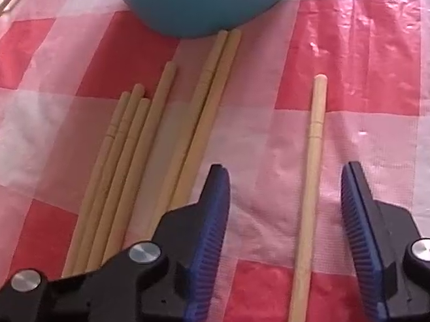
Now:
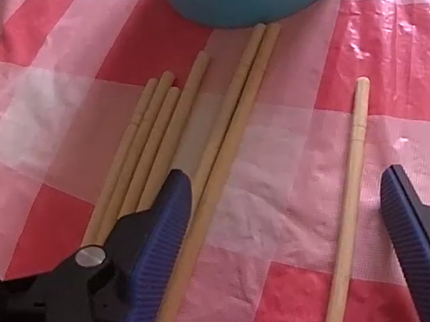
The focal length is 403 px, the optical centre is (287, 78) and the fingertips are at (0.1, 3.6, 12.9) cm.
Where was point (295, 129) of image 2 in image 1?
[256, 129]
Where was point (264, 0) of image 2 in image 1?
[221, 8]
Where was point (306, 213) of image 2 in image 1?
[268, 210]
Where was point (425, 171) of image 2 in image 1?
[383, 163]
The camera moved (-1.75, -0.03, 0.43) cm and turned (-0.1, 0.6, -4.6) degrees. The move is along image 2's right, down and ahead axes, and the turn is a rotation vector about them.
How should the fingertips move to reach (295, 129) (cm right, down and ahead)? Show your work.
Match in image 1: (256, 129)
Lens distortion: small
With the camera's turn undone = (256, 129) rotated by (0.1, -0.6, 4.6) degrees = (248, 126)
Parallax in x = 248 - 295 = -47 px
Pixels from centre = 248 - 287 = -39 px
Depth = (focal length × move right - pixels from centre × move ahead) / parallax = (403 × (-1.75) - (-39) × 0.43) / (-47) = (-705.25 - (-16.77)) / (-47) = -688.48 / (-47) = 14.6 cm
Right of the camera = (x - centre x) × depth / focal length = (295 - 287) × 14.6 / 403 = 0.3 cm
Down from the camera = (y - centre y) × depth / focal length = (129 - 78) × 14.6 / 403 = 1.8 cm
From the fingertips = (right, down, depth) - fingertips = (0.3, 1.8, 14.6) - (0.1, 3.6, 12.9) = (0.2, -1.8, 1.7) cm
If I closed now, would that point be between the fingertips? no
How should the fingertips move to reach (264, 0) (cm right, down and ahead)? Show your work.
Match in image 1: (221, 8)
Lens distortion: small
With the camera's turn undone = (221, 8) rotated by (0.1, -0.6, 4.6) degrees = (223, 2)
Parallax in x = 223 - 264 = -41 px
Pixels from centre = 223 - 287 = -64 px
Depth = (focal length × move right - pixels from centre × move ahead) / parallax = (403 × (-1.75) - (-64) × 0.43) / (-41) = (-705.25 - (-27.52)) / (-41) = -677.73 / (-41) = 16.5 cm
Right of the camera = (x - centre x) × depth / focal length = (264 - 287) × 16.5 / 403 = -0.9 cm
Down from the camera = (y - centre y) × depth / focal length = (0 - 78) × 16.5 / 403 = -3.2 cm
From the fingertips = (right, down, depth) - fingertips = (-0.9, -3.2, 16.5) - (0.1, 3.6, 12.9) = (-1.0, -6.8, 3.6) cm
If I closed now, would that point be between the fingertips? no
